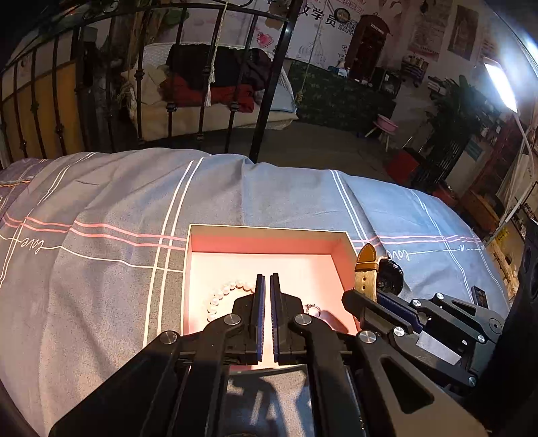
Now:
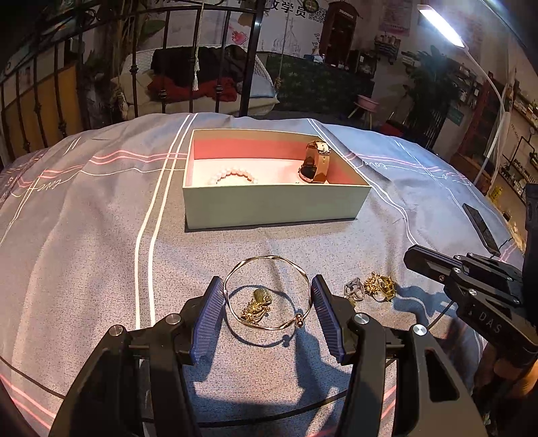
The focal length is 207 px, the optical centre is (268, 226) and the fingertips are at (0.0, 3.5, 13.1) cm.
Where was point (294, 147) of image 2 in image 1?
[311, 245]
